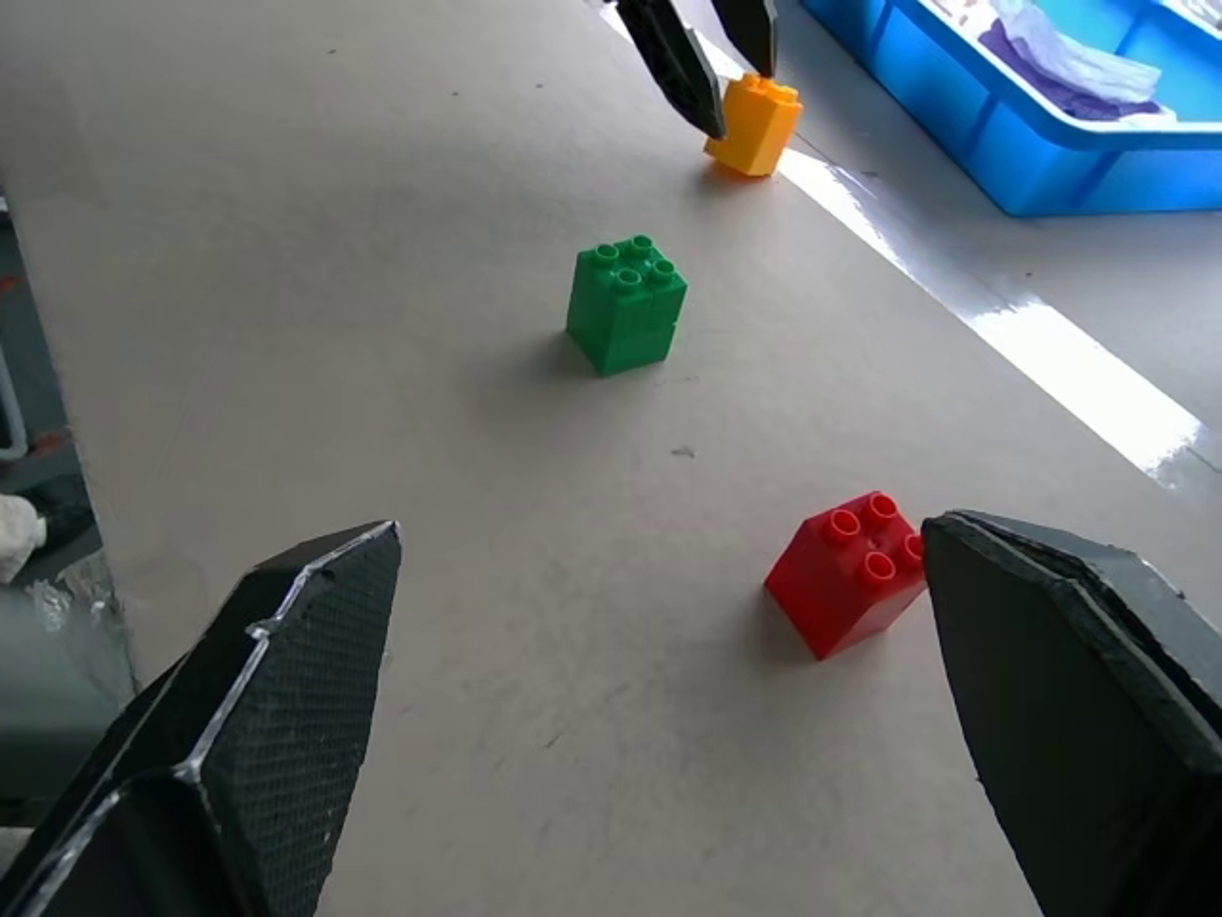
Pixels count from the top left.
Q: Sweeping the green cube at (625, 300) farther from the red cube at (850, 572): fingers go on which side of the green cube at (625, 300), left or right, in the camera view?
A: right
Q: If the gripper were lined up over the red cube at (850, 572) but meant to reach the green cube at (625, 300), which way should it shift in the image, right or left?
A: left
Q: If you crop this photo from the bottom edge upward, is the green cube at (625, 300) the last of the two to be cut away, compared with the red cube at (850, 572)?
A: yes
